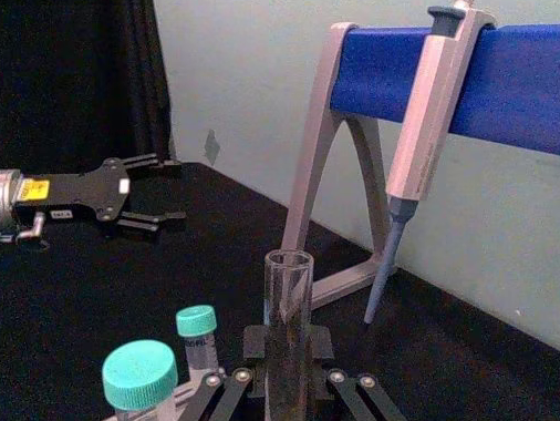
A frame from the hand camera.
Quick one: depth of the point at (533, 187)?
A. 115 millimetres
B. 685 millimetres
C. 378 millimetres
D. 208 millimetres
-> C.
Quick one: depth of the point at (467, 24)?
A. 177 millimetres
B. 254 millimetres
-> B.
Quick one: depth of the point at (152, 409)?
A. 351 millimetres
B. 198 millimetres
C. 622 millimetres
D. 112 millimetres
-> B.
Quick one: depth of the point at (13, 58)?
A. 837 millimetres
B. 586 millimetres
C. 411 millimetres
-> A.
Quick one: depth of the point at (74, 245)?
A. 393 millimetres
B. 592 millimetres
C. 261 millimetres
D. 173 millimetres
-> B.
